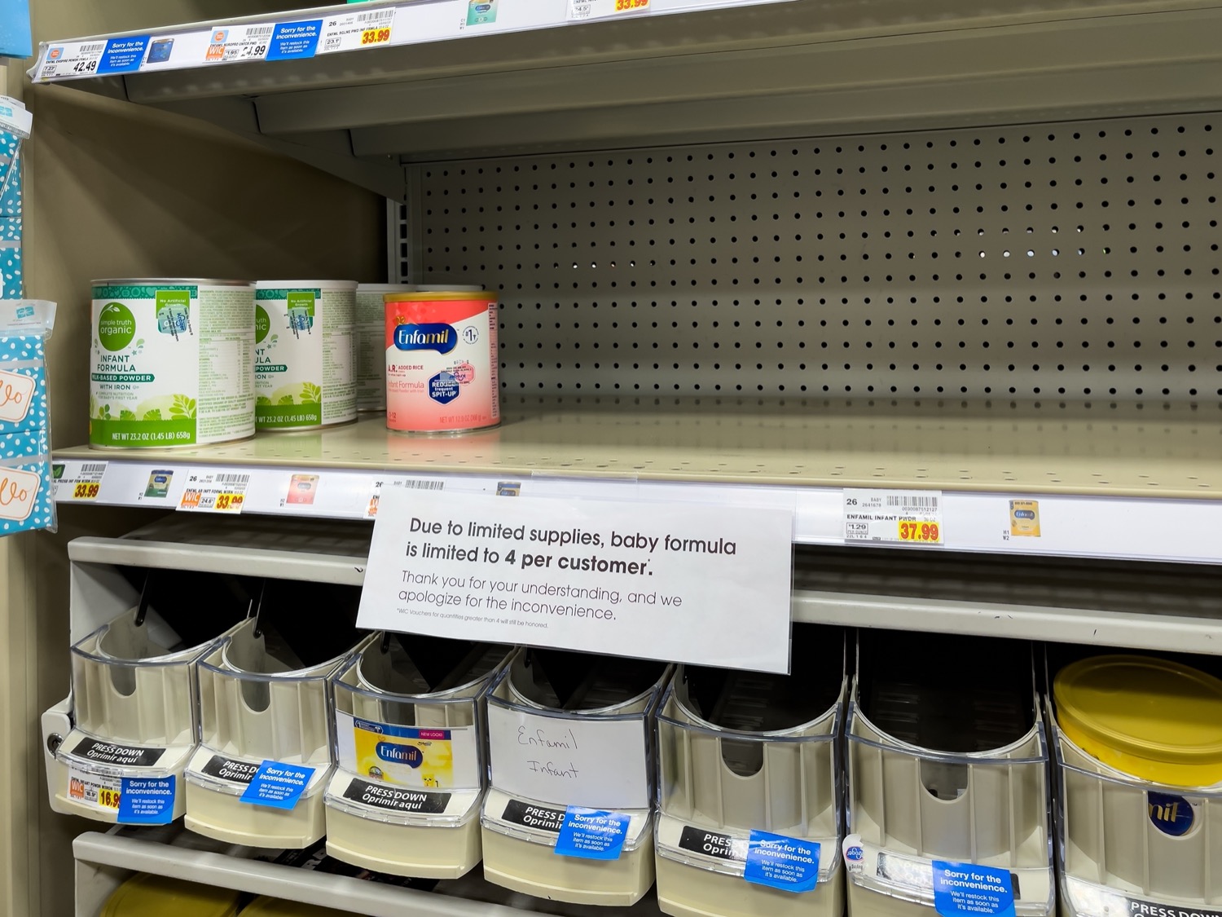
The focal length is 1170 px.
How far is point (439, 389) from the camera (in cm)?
104.2
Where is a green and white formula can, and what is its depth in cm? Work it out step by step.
Pixel: (171, 362)
Endpoints: (117, 447), (222, 280)
Apparent span = √((222 - 117)² + (447 - 280)²) = 197 px
Physical span ≈ 16.9 cm
Depth = focal length · physical span / apparent span = 1170 · 16.9 / 197 = 100.4 cm
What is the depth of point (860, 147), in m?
1.254
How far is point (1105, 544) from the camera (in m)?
0.758
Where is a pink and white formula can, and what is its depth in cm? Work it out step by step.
Pixel: (441, 361)
Endpoints: (439, 290), (444, 432)
Apparent span = √((444 - 439)² + (432 - 290)²) = 142 px
Physical span ≈ 12.6 cm
Depth = focal length · physical span / apparent span = 1170 · 12.6 / 142 = 103.8 cm
